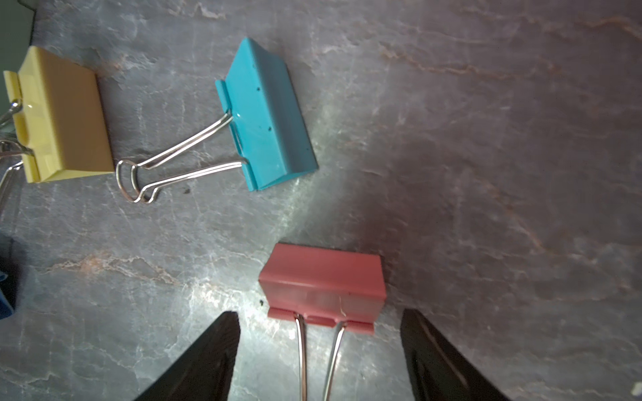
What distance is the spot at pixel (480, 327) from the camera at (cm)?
10.6 centimeters
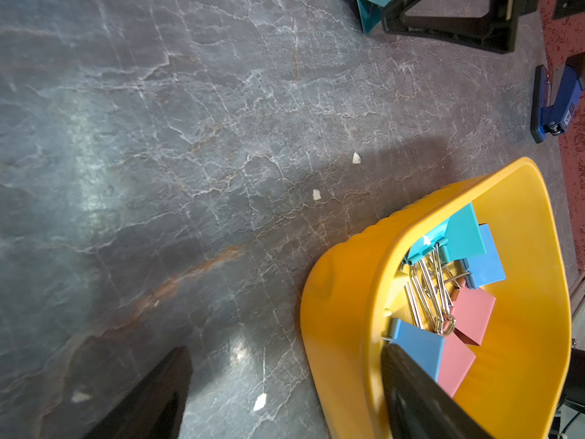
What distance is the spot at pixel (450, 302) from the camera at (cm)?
23.3 centimeters
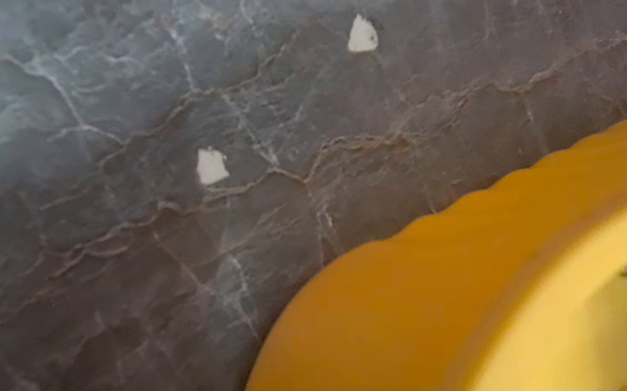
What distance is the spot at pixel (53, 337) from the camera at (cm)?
9.2 centimeters
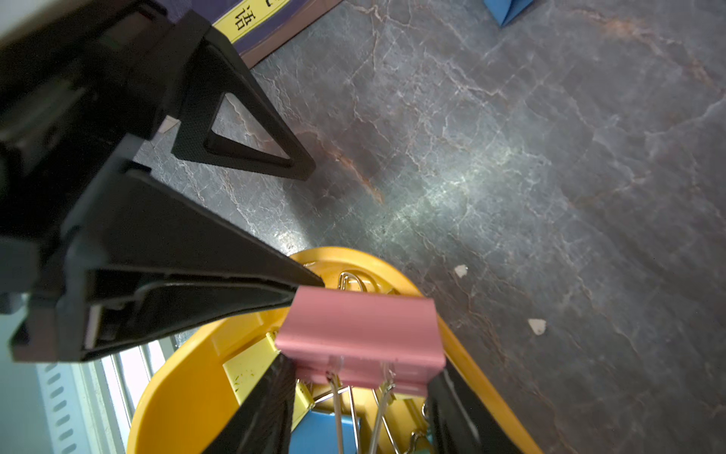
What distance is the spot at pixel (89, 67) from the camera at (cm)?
7.3 centimeters
